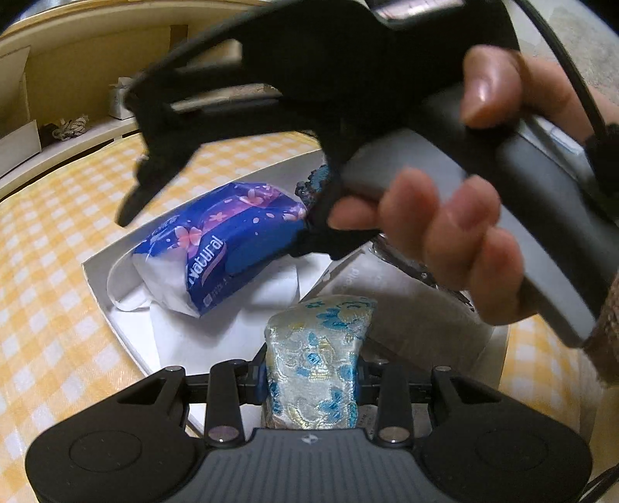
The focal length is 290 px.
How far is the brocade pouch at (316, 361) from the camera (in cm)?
11.7
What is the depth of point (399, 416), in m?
0.07
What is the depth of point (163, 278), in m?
0.17
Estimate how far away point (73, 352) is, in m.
0.16
